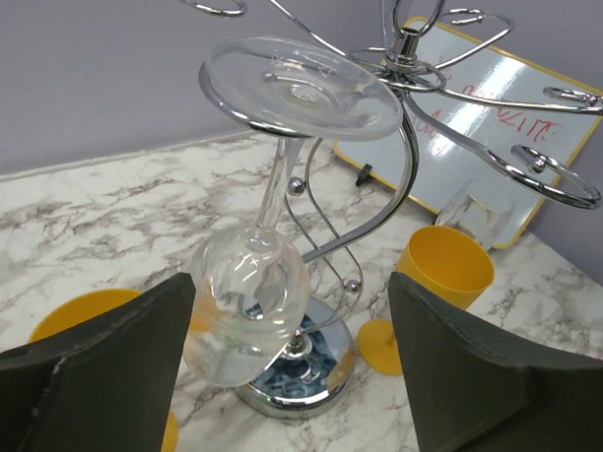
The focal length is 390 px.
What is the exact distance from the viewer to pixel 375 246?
584 mm

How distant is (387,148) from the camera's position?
674 mm

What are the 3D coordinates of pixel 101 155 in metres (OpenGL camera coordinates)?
(-0.310, 0.110, -0.603)

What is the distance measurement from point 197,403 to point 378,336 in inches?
8.62

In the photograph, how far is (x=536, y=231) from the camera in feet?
2.334

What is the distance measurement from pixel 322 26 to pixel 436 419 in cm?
72.7

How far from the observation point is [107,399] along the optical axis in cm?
8.6

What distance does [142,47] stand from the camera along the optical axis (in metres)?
0.536

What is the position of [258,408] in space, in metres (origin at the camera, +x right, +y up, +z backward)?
(-0.042, -0.178, -0.373)

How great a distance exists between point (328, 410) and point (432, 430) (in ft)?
1.049

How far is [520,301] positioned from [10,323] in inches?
25.33

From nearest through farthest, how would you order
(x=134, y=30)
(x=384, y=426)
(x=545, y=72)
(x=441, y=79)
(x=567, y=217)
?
(x=441, y=79), (x=384, y=426), (x=134, y=30), (x=545, y=72), (x=567, y=217)

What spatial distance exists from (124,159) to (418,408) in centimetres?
60.3

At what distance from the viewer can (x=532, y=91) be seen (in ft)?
1.966

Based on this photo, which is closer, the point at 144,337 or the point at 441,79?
the point at 144,337

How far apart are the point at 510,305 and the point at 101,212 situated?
590 millimetres

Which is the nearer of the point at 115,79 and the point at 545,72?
the point at 115,79

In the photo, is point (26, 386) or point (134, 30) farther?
point (134, 30)

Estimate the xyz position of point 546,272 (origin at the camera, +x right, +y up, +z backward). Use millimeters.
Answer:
(406, -77, -626)

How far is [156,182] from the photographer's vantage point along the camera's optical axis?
0.583m

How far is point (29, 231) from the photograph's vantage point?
47.1cm

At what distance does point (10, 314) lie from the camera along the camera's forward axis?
39.3cm

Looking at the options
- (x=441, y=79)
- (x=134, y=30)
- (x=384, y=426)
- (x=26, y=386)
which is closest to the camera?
(x=26, y=386)
